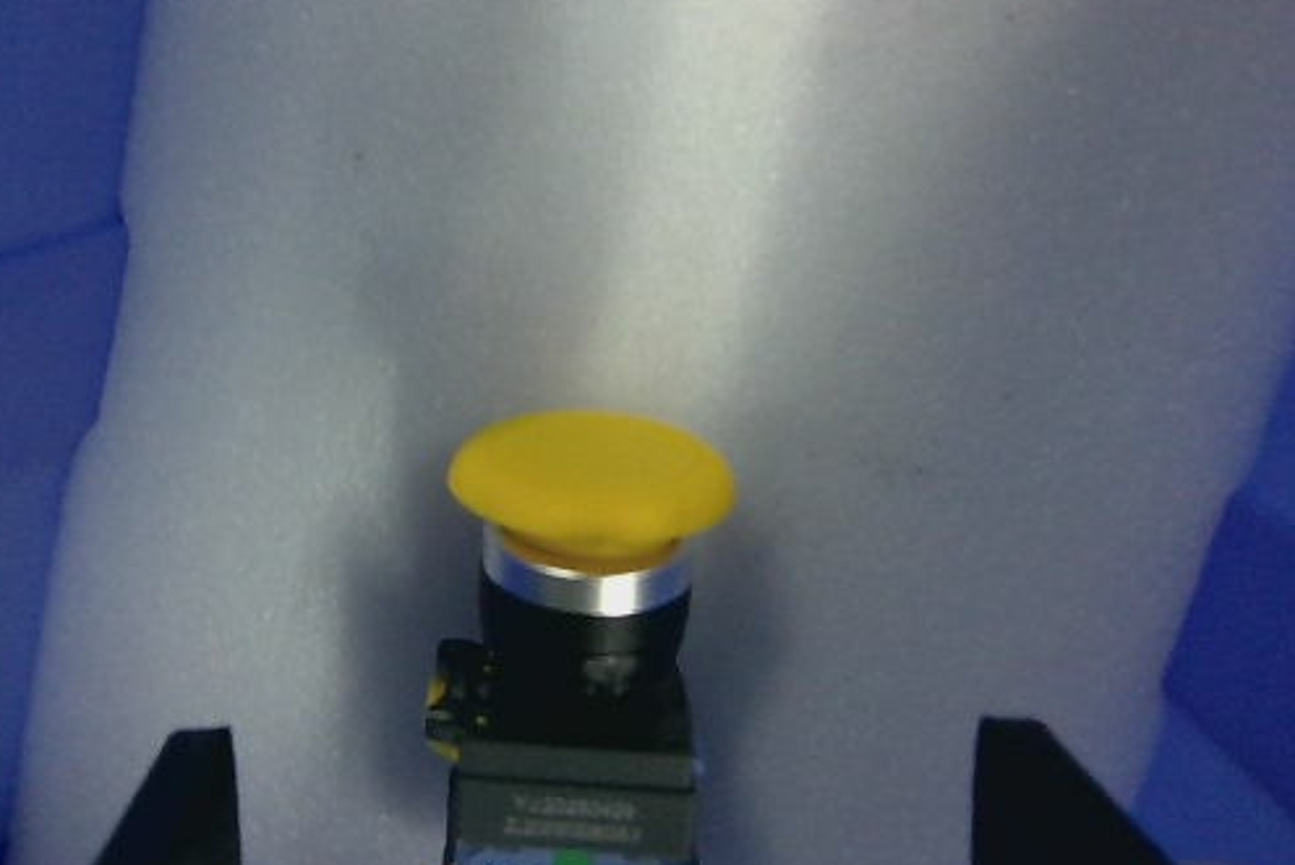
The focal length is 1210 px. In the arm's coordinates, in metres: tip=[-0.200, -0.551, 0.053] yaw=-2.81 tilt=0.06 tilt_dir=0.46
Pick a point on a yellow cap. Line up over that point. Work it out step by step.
Yellow cap: at (593, 487)
Where the gripper would land: (598, 748)
Gap right in the picture ≈ 0.000 m
Gap up in the picture ≈ 0.034 m
Picture right, in the arm's axes = (cos(yaw), sin(yaw)) = (cos(-2.81), sin(-2.81)) = (-0.946, -0.326)
Picture up, in the arm's axes = (-sin(yaw), cos(yaw)) = (0.326, -0.946)
Move = gap right · picture right + gap up · picture up = 0.000 · (-0.946, -0.326) + 0.034 · (0.326, -0.946) = (0.011, -0.032) m
Target = tip + move = (-0.200, -0.551) + (0.011, -0.032) = (-0.189, -0.583) m
Distance to move = √(0.011² + (-0.032)²) = 0.034 m
Lined up to begin with (within 0.02 m)? 0.034 ≥ 0.02, so no
